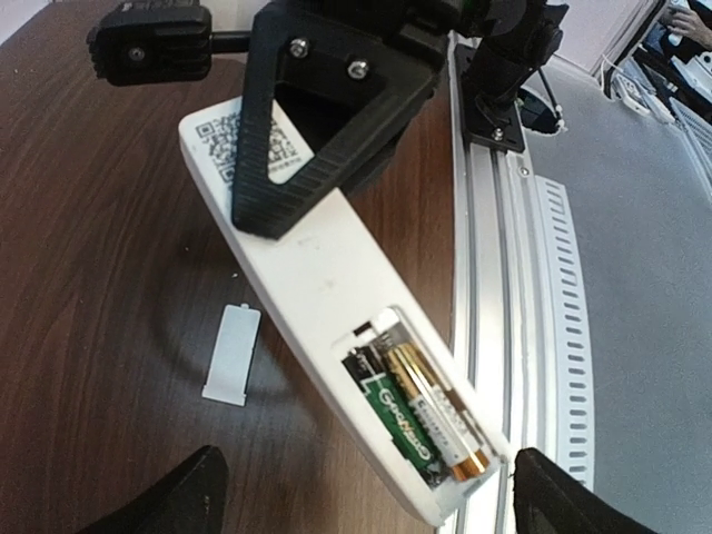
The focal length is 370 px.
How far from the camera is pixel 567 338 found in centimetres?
27.0

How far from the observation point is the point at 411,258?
0.275 meters

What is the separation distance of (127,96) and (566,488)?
0.435 meters

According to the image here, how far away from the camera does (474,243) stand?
292mm

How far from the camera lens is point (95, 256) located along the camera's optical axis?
226 mm

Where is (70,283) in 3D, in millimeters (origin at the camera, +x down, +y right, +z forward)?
(3, -214, 214)

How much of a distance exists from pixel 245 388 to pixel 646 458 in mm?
330

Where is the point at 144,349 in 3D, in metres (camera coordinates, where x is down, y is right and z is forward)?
(0.046, -0.142, 0.209)

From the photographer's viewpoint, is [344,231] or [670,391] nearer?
[344,231]

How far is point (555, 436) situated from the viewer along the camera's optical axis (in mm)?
234

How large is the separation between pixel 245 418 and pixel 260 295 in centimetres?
14.1

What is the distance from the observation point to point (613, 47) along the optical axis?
0.449 m

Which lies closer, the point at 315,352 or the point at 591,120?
the point at 315,352

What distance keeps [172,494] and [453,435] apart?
7.1 cm

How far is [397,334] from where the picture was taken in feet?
0.338

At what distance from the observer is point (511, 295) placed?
10.94 inches

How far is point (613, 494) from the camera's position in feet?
0.717

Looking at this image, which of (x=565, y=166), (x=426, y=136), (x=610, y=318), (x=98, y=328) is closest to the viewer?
(x=98, y=328)

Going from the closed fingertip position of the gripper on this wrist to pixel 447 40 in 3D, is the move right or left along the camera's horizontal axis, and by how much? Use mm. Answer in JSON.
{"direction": "right", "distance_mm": 28}

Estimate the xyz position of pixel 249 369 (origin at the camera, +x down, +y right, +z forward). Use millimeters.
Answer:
(56, -71, 219)

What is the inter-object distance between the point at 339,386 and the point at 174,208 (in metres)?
0.227

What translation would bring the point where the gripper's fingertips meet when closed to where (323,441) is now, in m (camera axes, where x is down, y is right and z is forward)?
(0.044, -0.026, 0.116)

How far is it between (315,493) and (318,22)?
9.10 inches

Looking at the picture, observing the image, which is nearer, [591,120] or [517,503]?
[517,503]

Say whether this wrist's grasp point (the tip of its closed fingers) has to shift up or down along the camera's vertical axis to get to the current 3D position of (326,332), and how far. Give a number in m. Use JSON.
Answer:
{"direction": "up", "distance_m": 0.039}

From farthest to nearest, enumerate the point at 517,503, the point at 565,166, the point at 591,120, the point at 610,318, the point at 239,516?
1. the point at 591,120
2. the point at 565,166
3. the point at 610,318
4. the point at 239,516
5. the point at 517,503

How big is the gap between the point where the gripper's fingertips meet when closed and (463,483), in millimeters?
27
